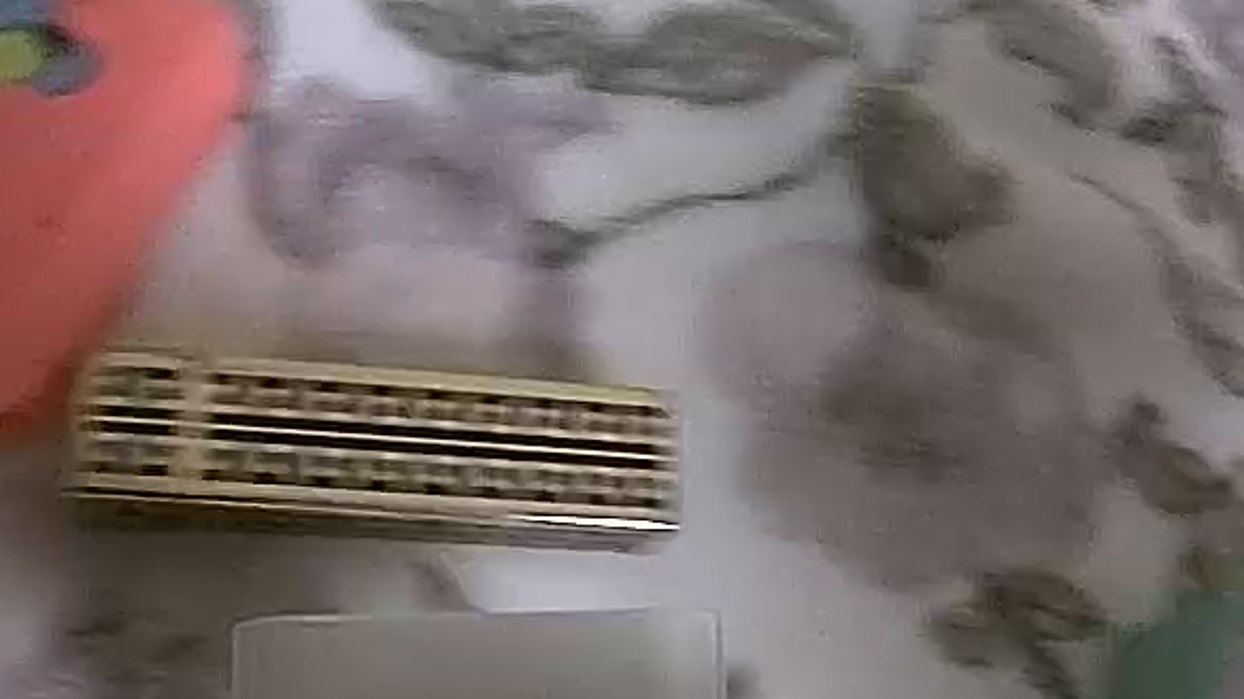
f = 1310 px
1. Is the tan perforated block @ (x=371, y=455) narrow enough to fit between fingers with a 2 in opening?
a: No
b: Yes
b
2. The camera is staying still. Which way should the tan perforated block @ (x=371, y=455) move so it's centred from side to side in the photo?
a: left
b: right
b
